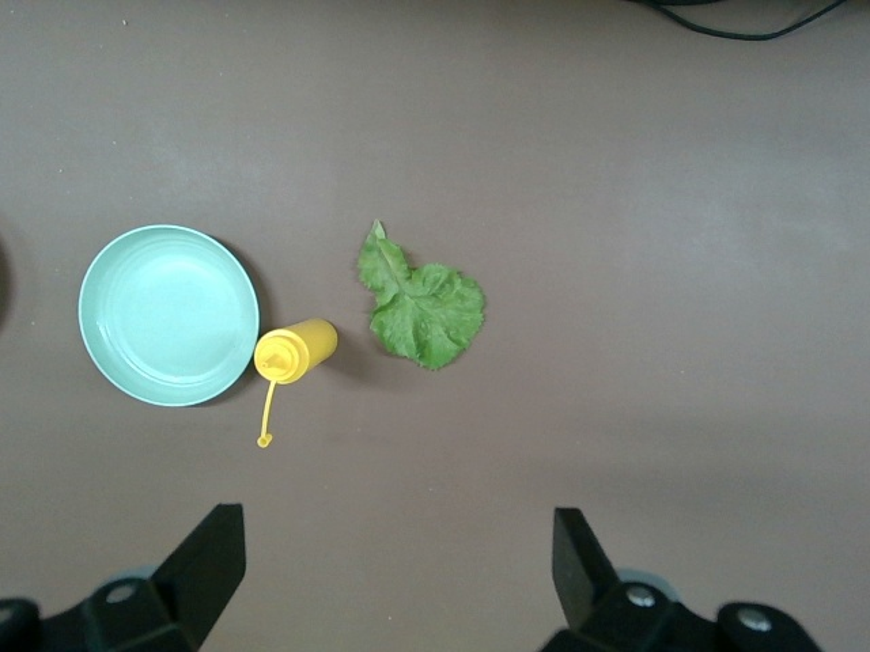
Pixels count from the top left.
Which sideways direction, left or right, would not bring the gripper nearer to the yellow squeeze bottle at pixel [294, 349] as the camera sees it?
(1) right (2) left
1

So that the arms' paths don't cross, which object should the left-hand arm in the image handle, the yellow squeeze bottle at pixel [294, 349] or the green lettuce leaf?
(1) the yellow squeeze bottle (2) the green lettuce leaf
1

